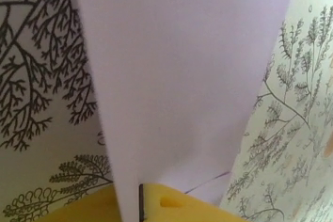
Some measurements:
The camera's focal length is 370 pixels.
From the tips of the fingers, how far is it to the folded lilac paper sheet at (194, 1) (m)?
0.054

